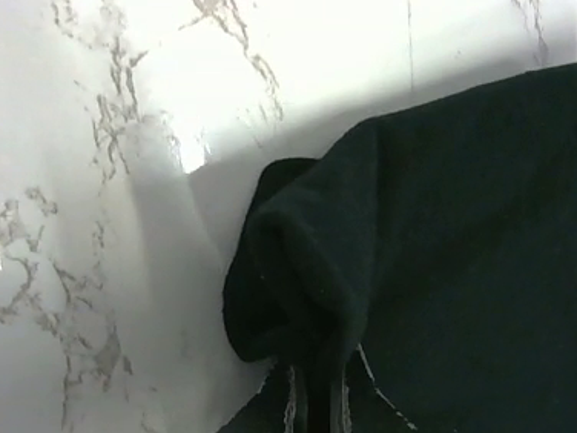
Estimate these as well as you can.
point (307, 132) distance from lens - 15.4 centimetres
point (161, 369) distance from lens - 13.0 centimetres
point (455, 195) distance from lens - 19.2 centimetres
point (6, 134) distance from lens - 10.5 centimetres
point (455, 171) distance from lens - 19.1 centimetres
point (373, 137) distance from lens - 16.7 centimetres
